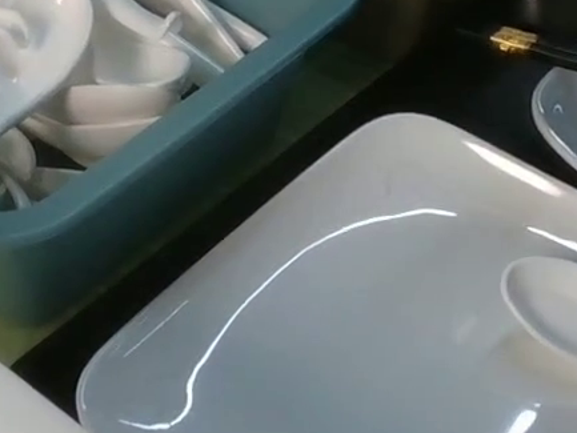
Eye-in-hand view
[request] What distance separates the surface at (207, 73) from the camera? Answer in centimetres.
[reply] 54.9 centimetres
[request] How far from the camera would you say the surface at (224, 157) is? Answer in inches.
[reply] 21.0 inches
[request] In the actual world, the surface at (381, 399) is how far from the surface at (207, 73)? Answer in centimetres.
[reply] 17.3 centimetres
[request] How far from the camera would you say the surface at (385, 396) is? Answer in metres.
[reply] 0.471 metres
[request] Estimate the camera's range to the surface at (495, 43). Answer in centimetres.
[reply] 60.3 centimetres
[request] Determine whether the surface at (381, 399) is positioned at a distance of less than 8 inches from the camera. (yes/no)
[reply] no
